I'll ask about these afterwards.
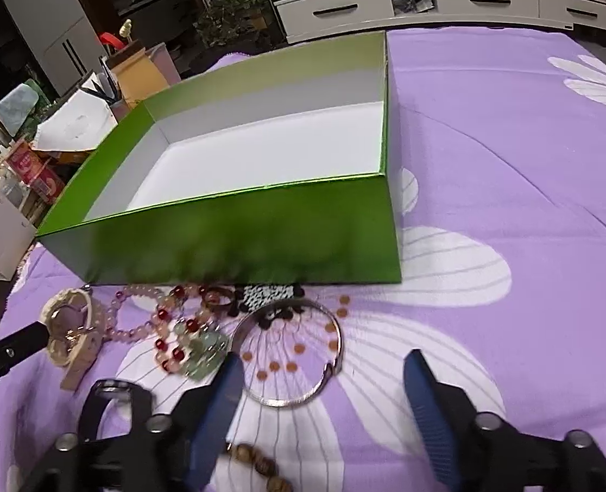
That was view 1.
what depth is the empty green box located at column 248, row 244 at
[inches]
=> It's 6.6 inches away.
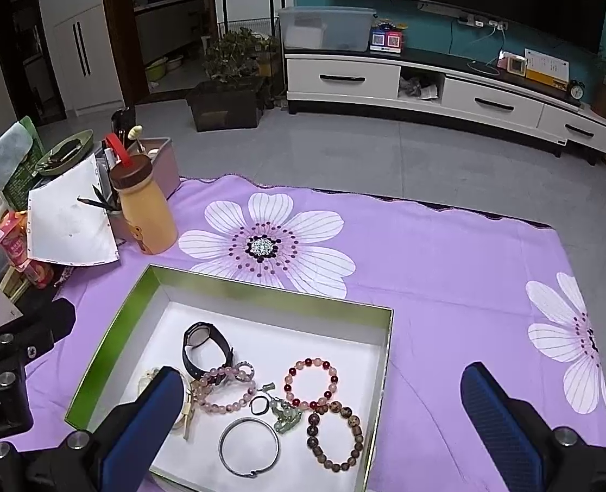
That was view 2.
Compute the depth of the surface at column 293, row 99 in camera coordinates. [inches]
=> It's roughly 69.5 inches from the lens.
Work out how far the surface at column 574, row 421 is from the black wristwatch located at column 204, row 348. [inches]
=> They're about 17.9 inches apart.
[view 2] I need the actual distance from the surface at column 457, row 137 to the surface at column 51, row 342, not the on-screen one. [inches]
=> Straight line: 77.0 inches.
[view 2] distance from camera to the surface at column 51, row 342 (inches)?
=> I'd say 4.4 inches.
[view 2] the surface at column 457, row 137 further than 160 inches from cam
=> No
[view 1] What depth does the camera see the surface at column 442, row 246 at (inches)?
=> It's about 7.1 inches away.
